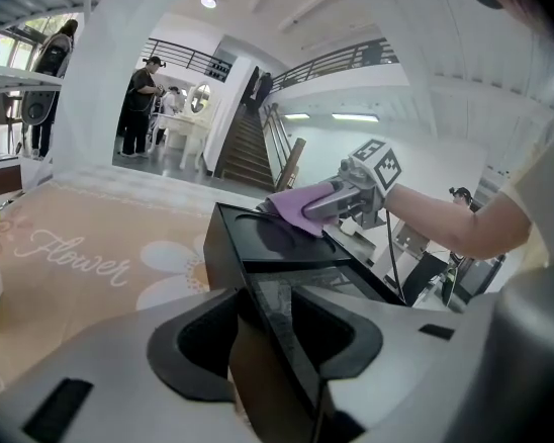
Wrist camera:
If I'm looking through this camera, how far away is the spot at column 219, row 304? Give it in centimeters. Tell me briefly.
Roughly 8.4 centimetres from the viewpoint.
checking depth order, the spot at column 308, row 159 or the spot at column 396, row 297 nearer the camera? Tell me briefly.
Pretty sure it's the spot at column 396, row 297.
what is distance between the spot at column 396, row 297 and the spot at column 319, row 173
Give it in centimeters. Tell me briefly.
They're about 395.8 centimetres apart.
